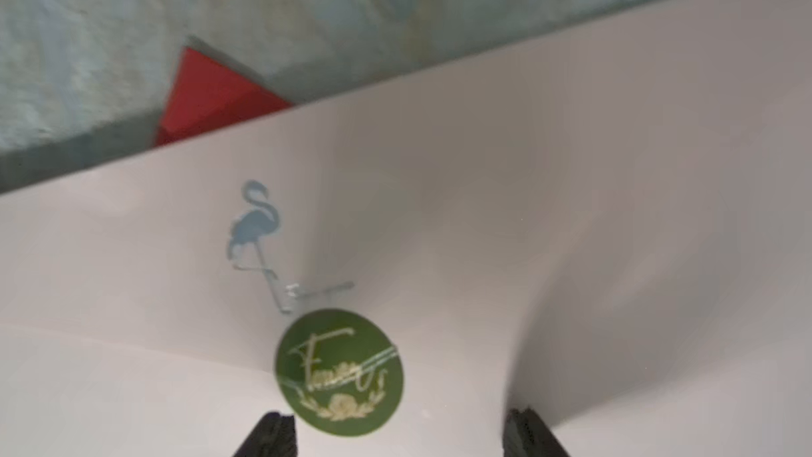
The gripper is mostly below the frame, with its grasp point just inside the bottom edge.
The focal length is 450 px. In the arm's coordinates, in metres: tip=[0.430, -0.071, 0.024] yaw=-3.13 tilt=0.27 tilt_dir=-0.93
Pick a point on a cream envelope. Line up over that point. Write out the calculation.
Cream envelope: pixel (589, 210)
Going straight down, the gripper lands at: (404, 380)
Offset right in the picture ≈ 0.039 m
Offset up in the picture ≈ 0.044 m
Picture right, in the arm's axes = (cos(yaw), sin(yaw)) = (cos(-3.13), sin(-3.13)) = (-1.000, -0.012)
Picture up, in the arm's axes = (-sin(yaw), cos(yaw)) = (0.012, -1.000)
Move = offset right * picture right + offset up * picture up = 0.039 * (-1.000, -0.012) + 0.044 * (0.012, -1.000) = (-0.038, -0.044) m
Target = tip + move = (0.430, -0.071) + (-0.038, -0.044) = (0.392, -0.115) m
Distance to move = sqrt((-0.038)^2 + (-0.044)^2) = 0.058 m
Lined up to begin with (within 0.02 m)? 0.058 >= 0.02, so no
